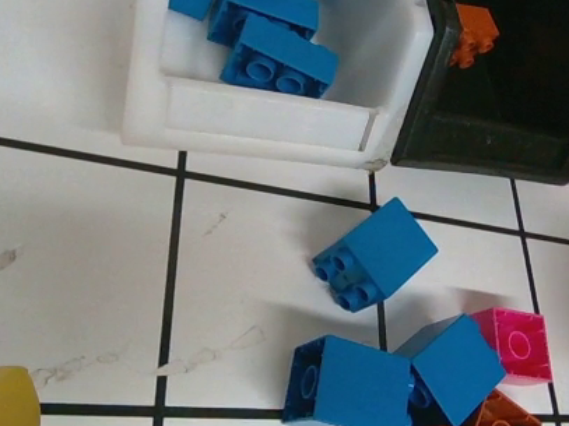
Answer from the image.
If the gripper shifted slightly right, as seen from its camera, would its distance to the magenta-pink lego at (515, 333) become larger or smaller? smaller
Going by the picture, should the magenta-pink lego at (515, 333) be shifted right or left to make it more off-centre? right
